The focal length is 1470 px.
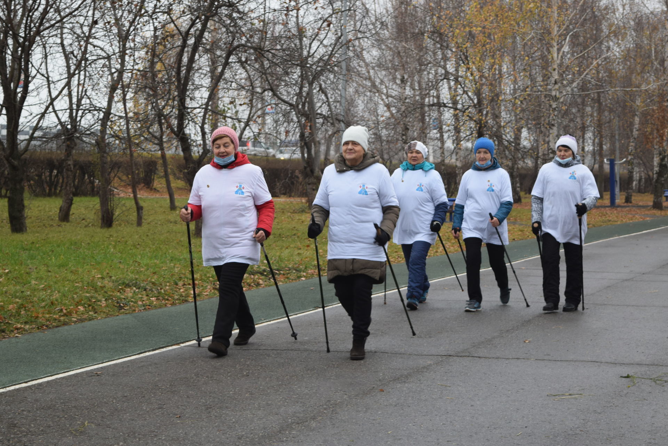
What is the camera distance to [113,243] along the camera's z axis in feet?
104

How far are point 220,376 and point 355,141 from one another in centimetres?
245

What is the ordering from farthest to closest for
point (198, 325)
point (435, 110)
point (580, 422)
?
point (435, 110)
point (198, 325)
point (580, 422)

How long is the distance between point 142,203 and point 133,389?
175 ft

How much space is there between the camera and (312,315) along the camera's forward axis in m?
16.6

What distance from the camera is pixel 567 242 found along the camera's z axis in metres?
16.3

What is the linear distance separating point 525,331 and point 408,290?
3016mm

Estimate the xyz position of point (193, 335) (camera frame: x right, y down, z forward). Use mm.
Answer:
(-1392, 1108, 14533)

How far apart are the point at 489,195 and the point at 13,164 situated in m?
21.6

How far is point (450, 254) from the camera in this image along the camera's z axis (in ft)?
98.4

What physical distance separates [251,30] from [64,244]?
6.35 meters

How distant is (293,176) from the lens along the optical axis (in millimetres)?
79347

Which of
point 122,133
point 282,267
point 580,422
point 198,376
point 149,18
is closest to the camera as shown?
point 580,422

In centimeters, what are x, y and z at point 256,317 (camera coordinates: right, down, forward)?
(-87, 106, 1647)

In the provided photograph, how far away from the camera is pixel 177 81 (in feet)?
109

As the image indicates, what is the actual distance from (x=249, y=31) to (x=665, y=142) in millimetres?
34133

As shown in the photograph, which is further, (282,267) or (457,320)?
(282,267)

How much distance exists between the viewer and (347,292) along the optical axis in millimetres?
12626

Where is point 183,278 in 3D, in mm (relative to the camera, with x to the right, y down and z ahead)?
(-2258, 823, 21988)

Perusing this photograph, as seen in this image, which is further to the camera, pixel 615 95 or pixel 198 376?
pixel 615 95

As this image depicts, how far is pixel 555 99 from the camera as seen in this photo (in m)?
53.7

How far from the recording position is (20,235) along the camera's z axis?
1380 inches

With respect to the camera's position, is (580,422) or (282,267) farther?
(282,267)
